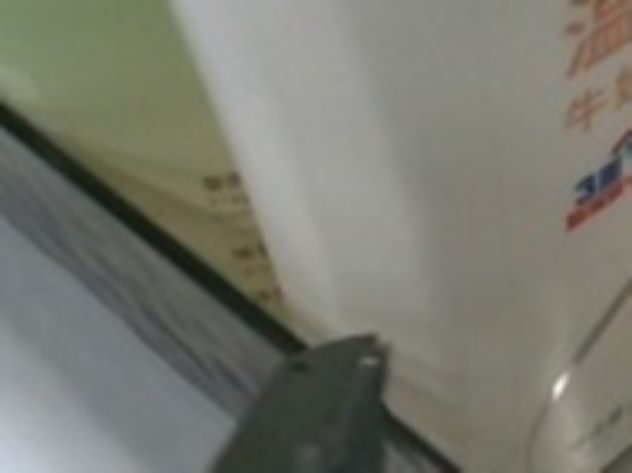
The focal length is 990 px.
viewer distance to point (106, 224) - 6.4 in
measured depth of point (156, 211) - 6.9 in
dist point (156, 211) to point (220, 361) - 1.1 in
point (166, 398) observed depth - 8.7 in
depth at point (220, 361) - 6.8 in
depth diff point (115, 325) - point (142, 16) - 3.7 in
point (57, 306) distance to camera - 9.6 in
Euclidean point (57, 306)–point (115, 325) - 0.6 in
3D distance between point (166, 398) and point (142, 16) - 4.0 in
